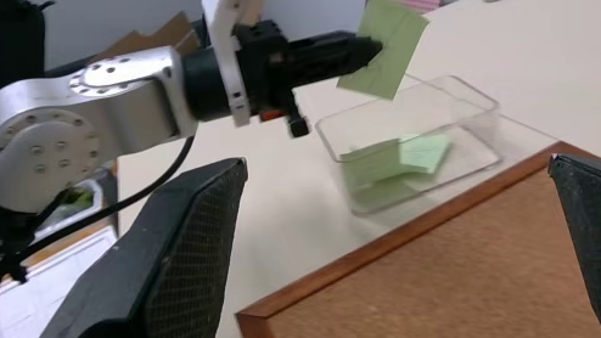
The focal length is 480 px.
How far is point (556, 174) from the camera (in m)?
0.100
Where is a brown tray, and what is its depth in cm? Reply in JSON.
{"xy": [455, 317], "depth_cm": 27.4}
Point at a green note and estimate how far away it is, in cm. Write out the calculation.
Location: (389, 22)
Edge pixels: (368, 92), (401, 3)
Apparent size = sqrt((401 - 368)**2 + (92 - 3)**2) = 95 px
True size ~ 6.8 cm
Distance from the camera = focal length * true size / apparent size = 480 * 6.8 / 95 = 34.4 cm
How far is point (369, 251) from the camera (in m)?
0.342
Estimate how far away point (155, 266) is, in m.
0.062
